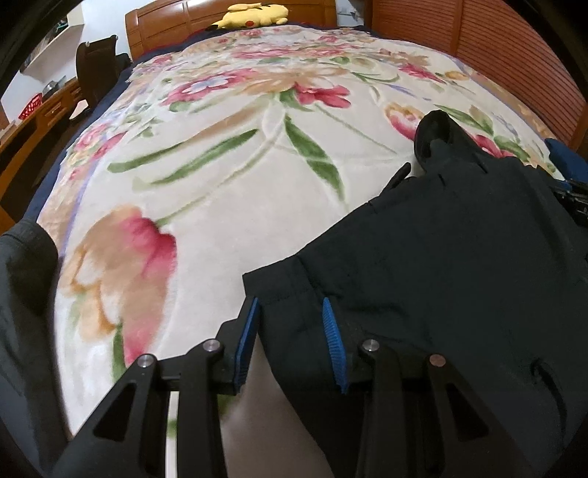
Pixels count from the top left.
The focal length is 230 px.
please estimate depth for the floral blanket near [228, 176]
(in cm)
18.7cm.
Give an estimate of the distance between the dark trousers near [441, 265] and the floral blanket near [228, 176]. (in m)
0.180m.
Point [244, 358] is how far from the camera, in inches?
3.0in.
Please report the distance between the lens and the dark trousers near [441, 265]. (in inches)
4.8in.
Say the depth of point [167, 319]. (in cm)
12.3cm.
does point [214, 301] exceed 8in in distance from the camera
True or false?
False.
